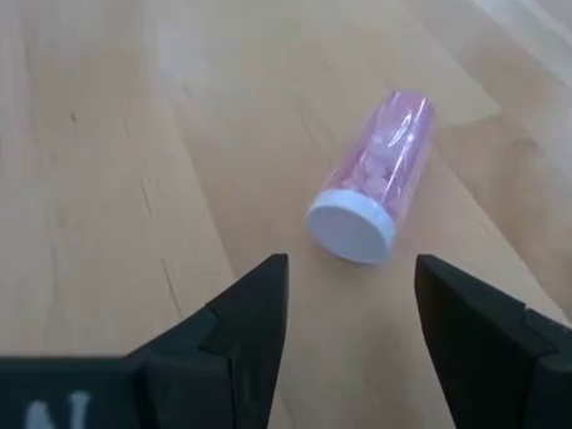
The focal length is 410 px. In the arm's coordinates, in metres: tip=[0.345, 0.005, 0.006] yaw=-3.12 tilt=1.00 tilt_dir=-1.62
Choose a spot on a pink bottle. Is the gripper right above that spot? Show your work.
Pink bottle: at (361, 205)
Going straight down, the gripper lands at: (348, 303)
Offset right in the image ≈ 0.000 m
Offset up in the image ≈ 0.019 m
Image right, in the arm's axes = (cos(yaw), sin(yaw)) = (cos(-3.12), sin(-3.12)) = (-1.000, -0.022)
Image up, in the arm's axes = (-sin(yaw), cos(yaw)) = (0.022, -1.000)
Move = offset right × image right + offset up × image up = 0.000 × (-1.000, -0.022) + 0.019 × (0.022, -1.000) = (0.000, -0.019) m
New position = tip + move = (0.345, 0.005) + (0.000, -0.019) = (0.345, -0.014) m
Distance to move = √(0.000² + (-0.019)²) = 0.019 m
Lined up (within 0.02 m)? 0.019 < 0.02, so yes
